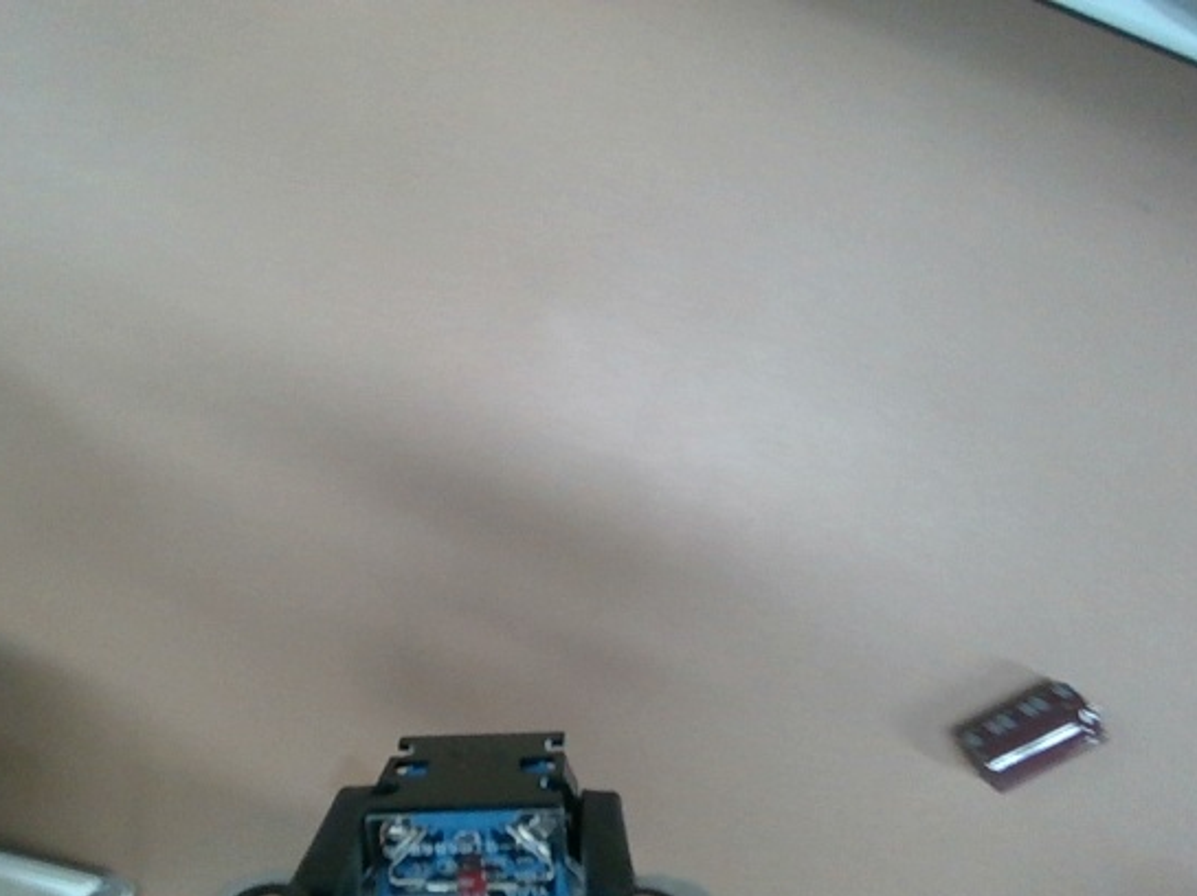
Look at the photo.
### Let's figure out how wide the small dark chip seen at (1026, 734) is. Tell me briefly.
About 3.6 centimeters across.

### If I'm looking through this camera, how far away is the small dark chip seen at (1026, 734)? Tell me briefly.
The small dark chip seen at (1026, 734) sits about 37.4 centimeters away.

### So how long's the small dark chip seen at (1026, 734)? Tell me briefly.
Probably 5.7 centimeters.

